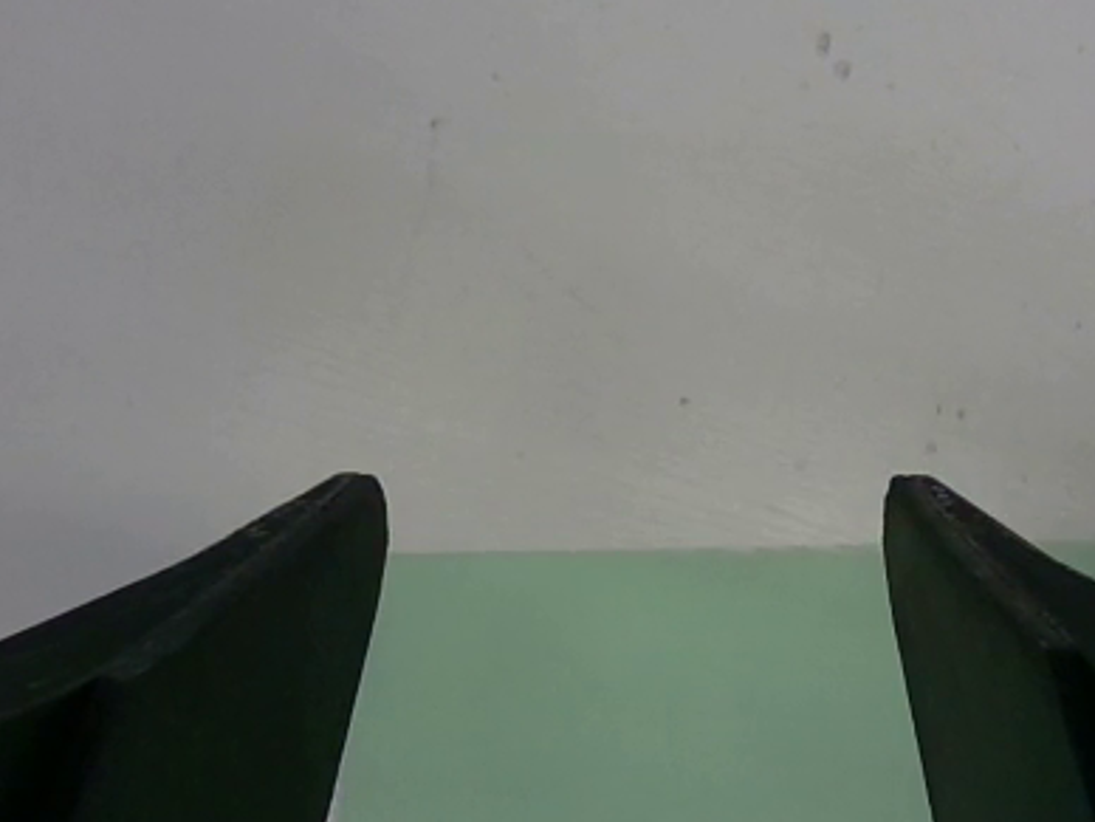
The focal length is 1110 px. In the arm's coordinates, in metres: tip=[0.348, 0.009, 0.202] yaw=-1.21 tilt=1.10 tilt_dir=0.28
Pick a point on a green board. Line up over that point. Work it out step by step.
Green board: pixel (639, 817)
Spot straight below the gripper: (564, 558)
Gap right in the image ≈ 0.024 m
Gap up in the image ≈ -0.080 m
Image right, in the arm's axes = (cos(yaw), sin(yaw)) = (cos(-1.21), sin(-1.21)) = (0.353, -0.936)
Image up, in the arm's axes = (-sin(yaw), cos(yaw)) = (0.936, 0.353)
Move = gap right × image right + gap up × image up = 0.024 × (0.353, -0.936) + (-0.080) × (0.936, 0.353) = (-0.066, -0.051) m
Target = tip + move = (0.348, 0.009) + (-0.066, -0.051) = (0.282, -0.042) m
Distance to move = √((-0.066)² + (-0.051)²) = 0.083 m
Lined up before the move (within 0.02 m)? 0.083 ≥ 0.02, so no
